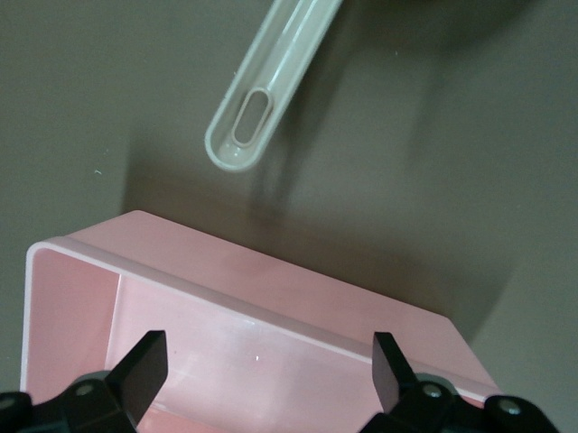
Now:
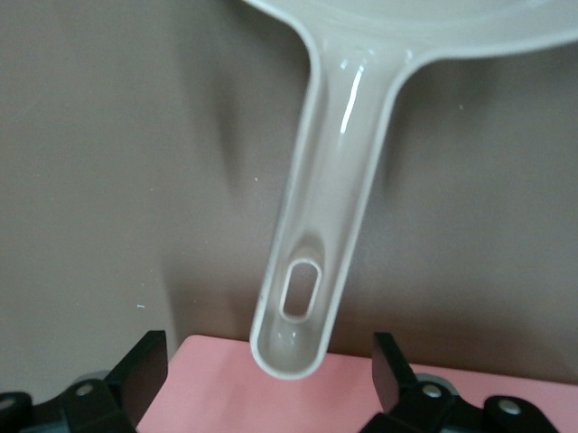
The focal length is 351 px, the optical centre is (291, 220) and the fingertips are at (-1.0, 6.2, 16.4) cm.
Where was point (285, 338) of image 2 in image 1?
[231, 149]
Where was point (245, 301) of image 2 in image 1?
[193, 185]
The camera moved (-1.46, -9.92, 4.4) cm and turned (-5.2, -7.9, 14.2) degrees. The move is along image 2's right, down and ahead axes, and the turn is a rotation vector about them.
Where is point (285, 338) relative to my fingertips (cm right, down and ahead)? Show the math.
In image 1: (231, 149)
Lens distortion: small
Without the rotation = (231, 149) rotated by (5.2, 7.9, -14.2) degrees = (259, 128)
Shift in y = 128 - 338 = -210 px
Pixels from centre = 128 - 220 = -92 px
Depth = (focal length * move down - pixels from centre * move ahead) / shift = (351 * (-9.92) - (-92) * 4.4) / (-210) = (-3481.92 - (-404.8)) / (-210) = -3077.12 / (-210) = 14.7 cm
Right of the camera = (x - centre x) * depth / focal length = (285 - 291) * 14.7 / 351 = -0.3 cm
Down from the camera = (y - centre y) * depth / focal length = (338 - 220) * 14.7 / 351 = 4.9 cm
From the fingertips = (right, down, depth) - fingertips = (-0.3, 4.9, 14.7) - (-1.0, 6.2, 16.4) = (0.7, -1.3, -1.7) cm
Is that point where the fingertips would close? maybe
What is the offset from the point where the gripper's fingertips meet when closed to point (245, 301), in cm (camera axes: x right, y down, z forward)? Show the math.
In image 1: (193, 185)
Lens distortion: small
Without the rotation = (193, 185) rotated by (5.2, 7.9, -14.2) degrees = (233, 173)
Shift in y = 173 - 301 = -128 px
Pixels from centre = 173 - 220 = -47 px
Depth = (focal length * move down - pixels from centre * move ahead) / shift = (351 * (-9.92) - (-47) * 4.4) / (-128) = (-3481.92 - (-206.8)) / (-128) = -3275.12 / (-128) = 25.6 cm
Right of the camera = (x - centre x) * depth / focal length = (245 - 291) * 25.6 / 351 = -3.4 cm
Down from the camera = (y - centre y) * depth / focal length = (301 - 220) * 25.6 / 351 = 5.9 cm
From the fingertips = (right, down, depth) - fingertips = (-3.4, 5.9, 25.6) - (-1.0, 6.2, 16.4) = (-2.4, -0.3, 9.2) cm
Is that point where the fingertips would close? no
